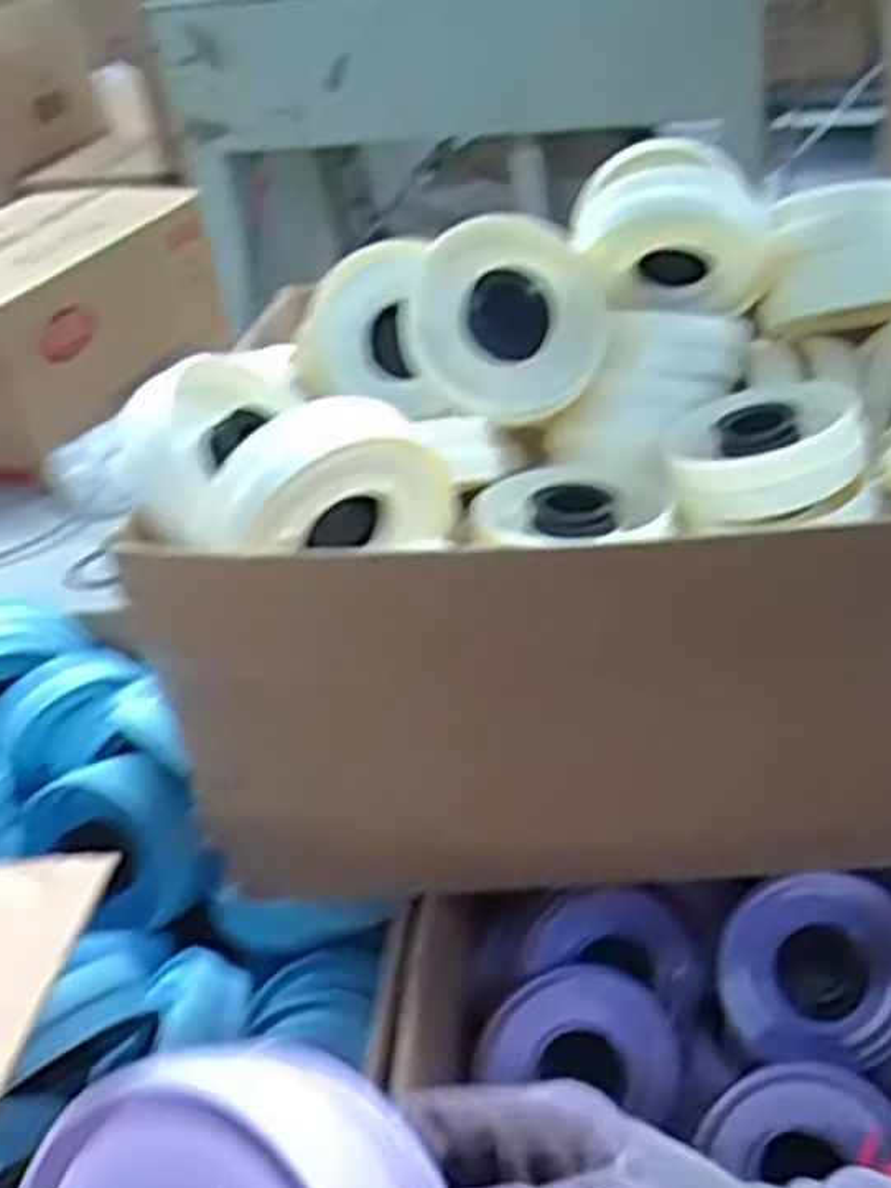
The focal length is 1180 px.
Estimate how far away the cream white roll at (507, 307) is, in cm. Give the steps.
Opposite edges: (509, 213), (509, 427)
True span ≈ 14.7 cm
Span in the image = 427 - 213 = 214 px
Distance = focal length × true span / span in the image = 1180 × 14.7 / 214 = 81.1 cm
